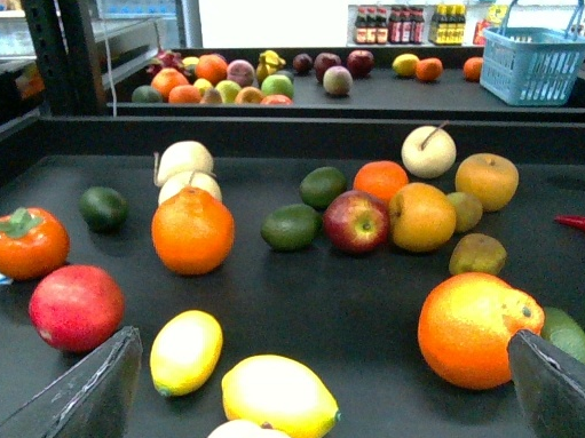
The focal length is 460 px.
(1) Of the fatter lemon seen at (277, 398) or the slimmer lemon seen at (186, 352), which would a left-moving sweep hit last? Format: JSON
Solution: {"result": "the slimmer lemon"}
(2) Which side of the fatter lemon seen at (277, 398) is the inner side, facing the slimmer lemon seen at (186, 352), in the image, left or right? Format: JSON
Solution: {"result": "left"}
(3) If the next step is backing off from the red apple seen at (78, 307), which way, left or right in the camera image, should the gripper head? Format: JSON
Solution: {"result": "right"}
